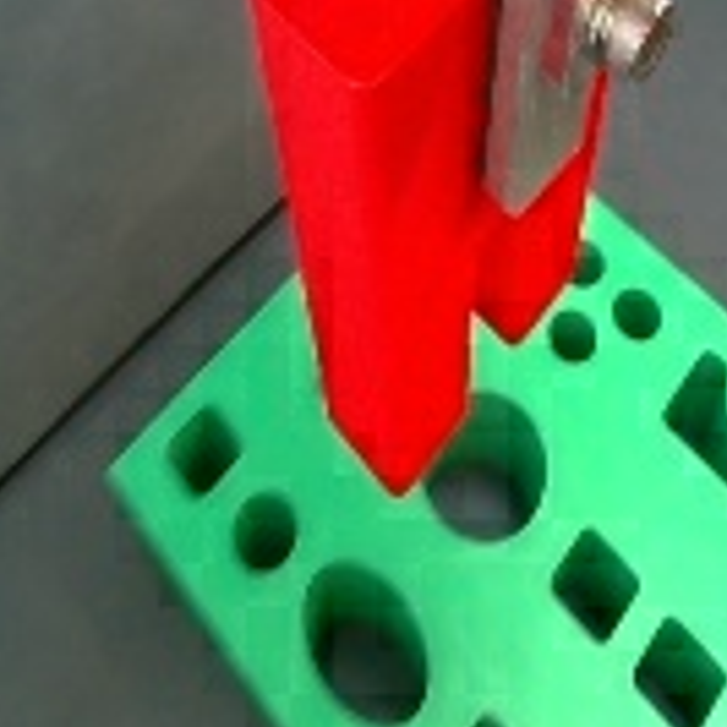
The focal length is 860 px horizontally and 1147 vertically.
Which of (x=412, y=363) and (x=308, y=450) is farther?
(x=308, y=450)

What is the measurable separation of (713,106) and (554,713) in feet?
1.020

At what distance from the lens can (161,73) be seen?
430 mm

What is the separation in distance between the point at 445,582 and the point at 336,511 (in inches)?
1.94

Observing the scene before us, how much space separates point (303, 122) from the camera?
0.128 meters

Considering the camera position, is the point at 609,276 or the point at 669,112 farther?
the point at 669,112

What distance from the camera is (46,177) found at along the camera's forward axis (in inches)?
16.00

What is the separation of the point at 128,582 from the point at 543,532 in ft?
0.618

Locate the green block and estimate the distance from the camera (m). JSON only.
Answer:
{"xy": [483, 598], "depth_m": 0.336}

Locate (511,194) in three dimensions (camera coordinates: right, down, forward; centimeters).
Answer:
(2.4, -2.1, 13.7)

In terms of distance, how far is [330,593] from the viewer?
36.1cm

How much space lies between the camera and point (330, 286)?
153mm

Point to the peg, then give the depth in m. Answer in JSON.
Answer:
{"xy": [407, 106], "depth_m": 0.118}

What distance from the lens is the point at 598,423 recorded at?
0.363 m

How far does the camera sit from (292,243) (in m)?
0.475

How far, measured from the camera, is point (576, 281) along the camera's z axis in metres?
0.419

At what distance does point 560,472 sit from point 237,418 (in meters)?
0.137

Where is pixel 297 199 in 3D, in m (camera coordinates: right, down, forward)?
(-0.011, -0.021, 0.145)

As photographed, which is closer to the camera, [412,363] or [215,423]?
[412,363]
